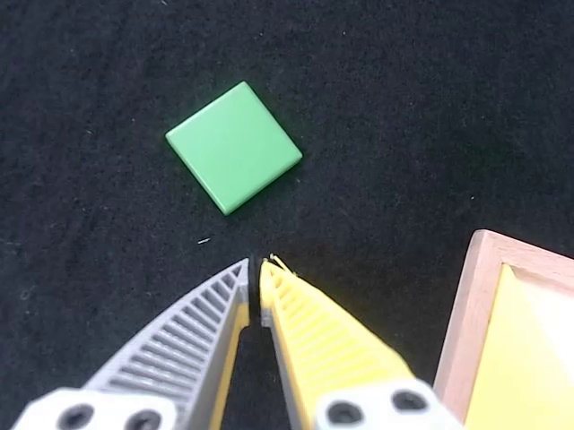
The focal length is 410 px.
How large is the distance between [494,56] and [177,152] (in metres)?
0.13

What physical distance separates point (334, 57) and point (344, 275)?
8.4cm

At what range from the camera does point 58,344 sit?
138 millimetres

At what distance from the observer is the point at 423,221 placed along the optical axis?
15.5 centimetres

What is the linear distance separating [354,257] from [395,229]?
1.9cm

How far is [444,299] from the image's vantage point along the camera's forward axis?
6.01 inches

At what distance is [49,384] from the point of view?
0.14 meters

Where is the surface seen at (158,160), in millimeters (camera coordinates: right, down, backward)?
(-43, -18, -148)

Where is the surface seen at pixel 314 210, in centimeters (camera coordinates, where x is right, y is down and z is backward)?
(1.4, 0.0, -15.2)

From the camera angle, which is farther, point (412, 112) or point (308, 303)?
point (412, 112)

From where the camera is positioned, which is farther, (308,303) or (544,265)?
(544,265)

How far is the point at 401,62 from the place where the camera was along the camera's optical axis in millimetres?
162

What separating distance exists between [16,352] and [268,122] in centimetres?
11.5

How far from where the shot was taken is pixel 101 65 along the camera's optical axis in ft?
0.49

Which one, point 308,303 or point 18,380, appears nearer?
point 308,303

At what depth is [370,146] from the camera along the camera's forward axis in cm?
15.7

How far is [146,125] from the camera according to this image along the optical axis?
0.488 ft
